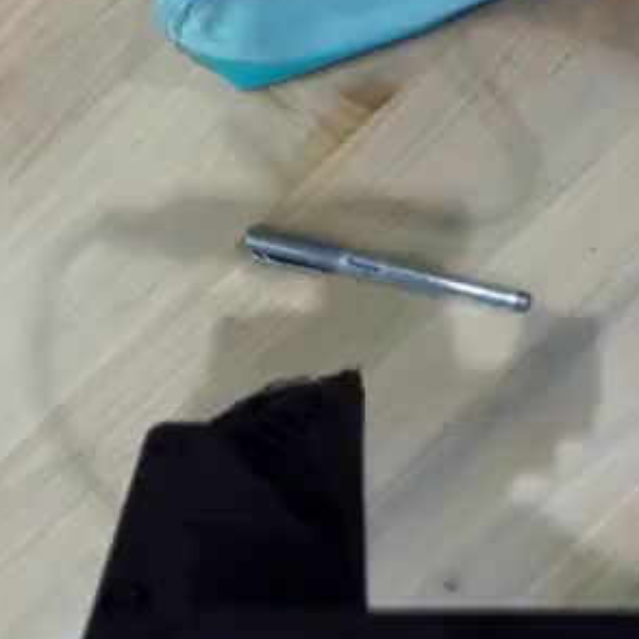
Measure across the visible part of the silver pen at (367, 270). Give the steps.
Physical size ≈ 14.2 cm
Opposite edges: (243, 238), (525, 311)
Apparent size = √((525 − 243)² + (311 − 238)²) = 291 px
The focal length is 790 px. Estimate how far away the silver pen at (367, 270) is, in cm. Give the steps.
Depth = focal length × physical size ÷ apparent size = 790 × 14.2 ÷ 291 = 38.5 cm
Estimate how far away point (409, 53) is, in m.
0.382
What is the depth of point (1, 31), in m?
0.364
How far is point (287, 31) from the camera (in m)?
0.335
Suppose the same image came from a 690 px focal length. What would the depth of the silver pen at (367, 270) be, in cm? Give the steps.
Depth = focal length × physical size ÷ apparent size = 690 × 14.2 ÷ 291 = 33.7 cm
